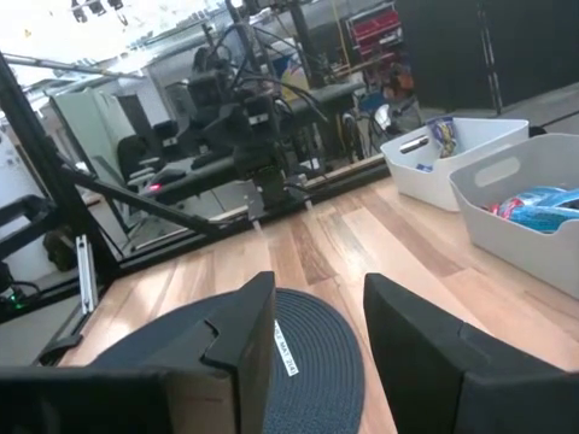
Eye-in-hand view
depth excess of the surface at x=173, y=54 over the surface at x=427, y=376 (meters): 3.9
the surface at x=142, y=17 distance from lens (meters): 3.9
the surface at x=386, y=53 depth beyond the surface at x=420, y=333 (meters): 4.2
spatial distance the bars at x=566, y=201 to the surface at x=142, y=17 (meters): 4.4
estimated depth of the bars at x=566, y=201 (meters): 0.4
camera-to-surface at x=118, y=244 distance (meters): 0.8
the surface at x=503, y=103 observed depth (meters): 3.9
